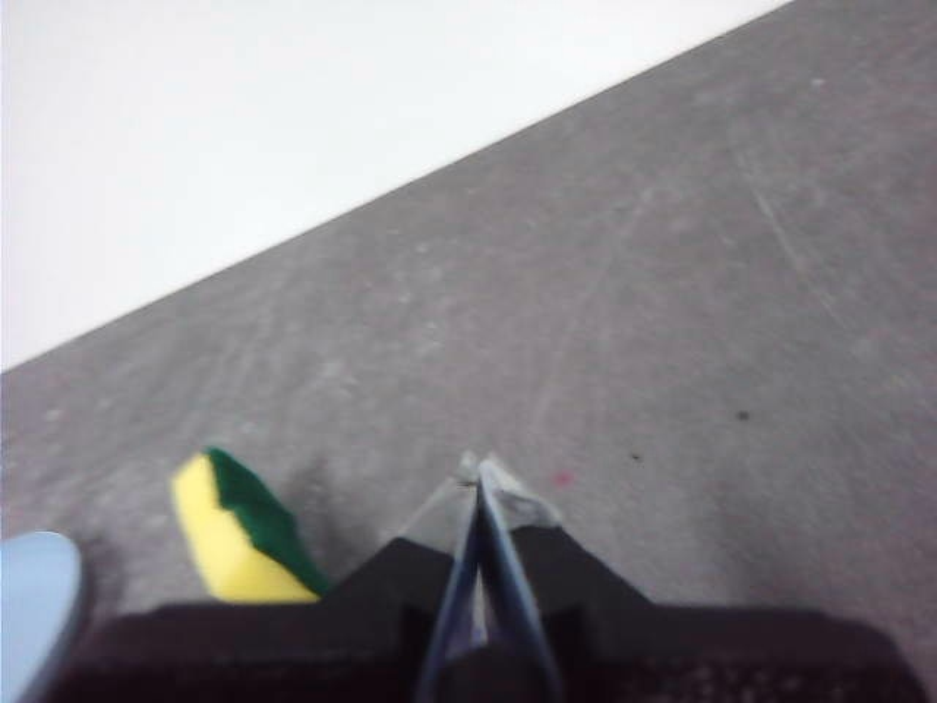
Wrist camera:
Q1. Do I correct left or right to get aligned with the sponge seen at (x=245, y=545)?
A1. left

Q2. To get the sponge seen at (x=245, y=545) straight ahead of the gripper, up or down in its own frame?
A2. Down.

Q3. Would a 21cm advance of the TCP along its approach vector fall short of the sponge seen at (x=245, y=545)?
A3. No.

